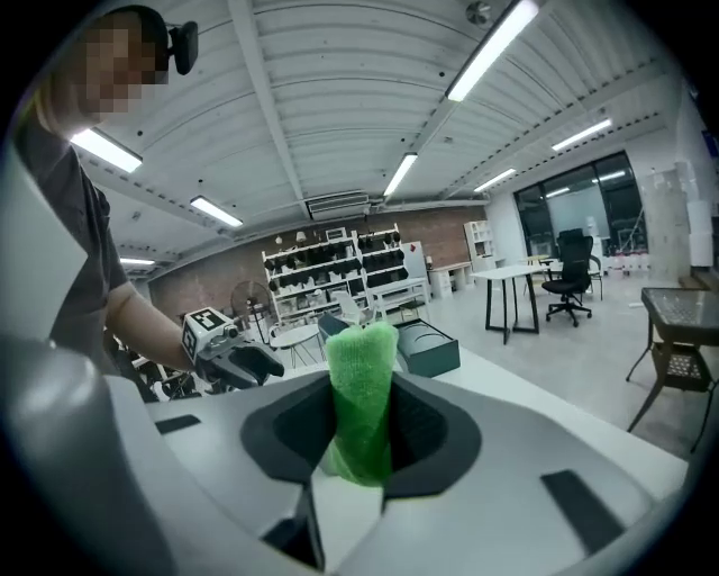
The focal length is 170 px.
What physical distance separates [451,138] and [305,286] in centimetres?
391.0

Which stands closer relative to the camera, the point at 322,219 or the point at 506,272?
the point at 506,272

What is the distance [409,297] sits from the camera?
2547 mm

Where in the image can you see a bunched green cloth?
(363, 394)

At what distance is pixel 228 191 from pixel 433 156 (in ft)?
12.071

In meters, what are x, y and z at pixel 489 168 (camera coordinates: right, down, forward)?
(2.730, -2.618, 2.727)

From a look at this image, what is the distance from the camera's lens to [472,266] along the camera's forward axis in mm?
4578

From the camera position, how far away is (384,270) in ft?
12.448

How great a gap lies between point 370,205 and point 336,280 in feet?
6.315

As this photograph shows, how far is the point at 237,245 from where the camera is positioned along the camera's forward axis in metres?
3.707

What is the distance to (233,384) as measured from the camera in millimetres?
196

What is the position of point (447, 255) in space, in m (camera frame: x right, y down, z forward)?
(2.403, -0.926, 4.541)

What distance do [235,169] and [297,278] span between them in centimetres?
230.7

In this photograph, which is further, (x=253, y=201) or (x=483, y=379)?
(x=253, y=201)

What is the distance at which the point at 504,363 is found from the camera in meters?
1.229

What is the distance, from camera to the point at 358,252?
3664 mm

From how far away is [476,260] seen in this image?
4.433 m

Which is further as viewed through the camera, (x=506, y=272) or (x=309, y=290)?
(x=309, y=290)
